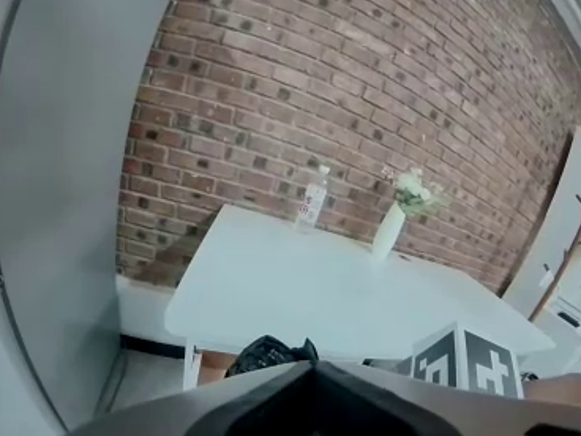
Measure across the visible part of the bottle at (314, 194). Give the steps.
Actual size ~ 20.9 cm
Edge pixels: (301, 229), (326, 166)
Size in pixels = sqrt((326 - 301)**2 + (229 - 166)**2) = 68 px
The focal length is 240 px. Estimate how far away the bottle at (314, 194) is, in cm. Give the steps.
Depth = focal length * actual size / size in pixels = 240 * 20.9 / 68 = 73.8 cm
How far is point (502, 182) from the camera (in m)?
1.036
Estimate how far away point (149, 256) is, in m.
0.784
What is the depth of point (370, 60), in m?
0.686
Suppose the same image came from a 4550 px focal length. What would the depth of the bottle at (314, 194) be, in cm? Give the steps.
Depth = focal length * actual size / size in pixels = 4550 * 20.9 / 68 = 1398.5 cm
